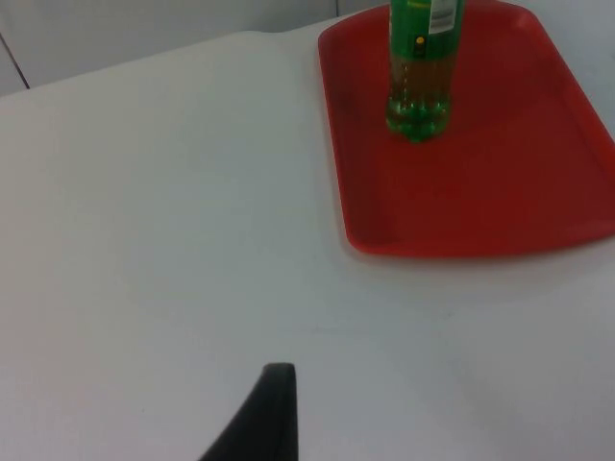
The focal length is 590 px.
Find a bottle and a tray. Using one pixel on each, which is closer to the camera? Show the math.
Bottle: at (426, 26), depth: about 48.4 cm
Tray: at (517, 177), depth: about 54.3 cm
Depths: 48.4 < 54.3
Closer: bottle
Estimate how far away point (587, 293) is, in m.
0.462
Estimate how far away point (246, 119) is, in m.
0.627
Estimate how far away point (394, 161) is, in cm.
56.6
